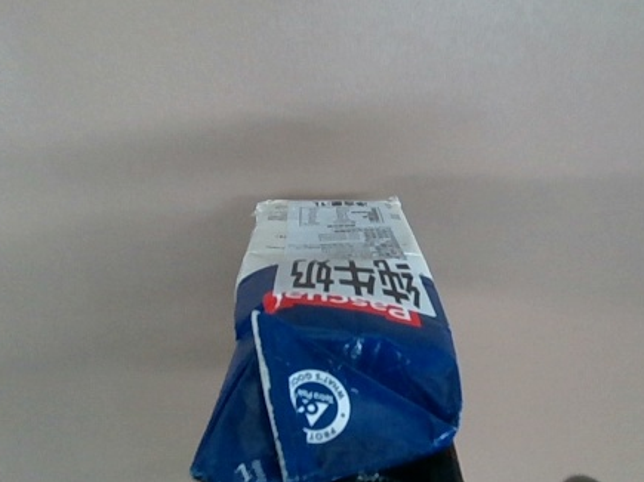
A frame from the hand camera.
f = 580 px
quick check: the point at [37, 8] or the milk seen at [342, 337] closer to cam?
The milk seen at [342, 337].
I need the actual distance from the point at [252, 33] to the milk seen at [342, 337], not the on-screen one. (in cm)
25.7 centimeters.
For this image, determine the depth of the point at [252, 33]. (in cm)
35.5 centimeters.
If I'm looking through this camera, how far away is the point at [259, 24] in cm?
35.3 centimeters.
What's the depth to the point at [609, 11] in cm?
33.2 centimeters.
